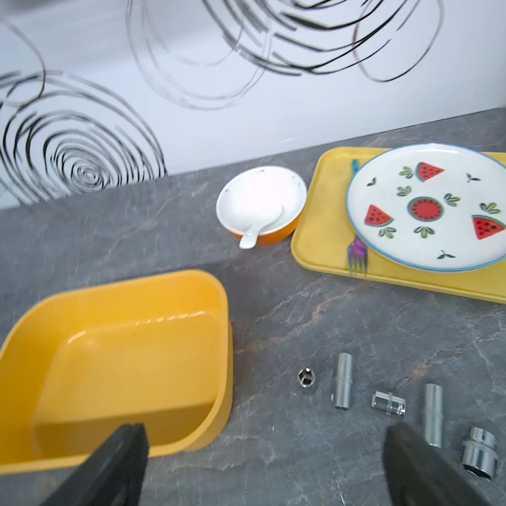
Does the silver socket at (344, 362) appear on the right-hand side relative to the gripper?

Yes

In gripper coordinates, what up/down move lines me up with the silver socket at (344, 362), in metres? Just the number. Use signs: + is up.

-0.133

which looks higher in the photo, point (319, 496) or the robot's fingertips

The robot's fingertips

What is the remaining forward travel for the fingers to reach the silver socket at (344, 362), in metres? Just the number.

0.171

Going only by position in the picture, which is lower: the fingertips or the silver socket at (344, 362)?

The fingertips

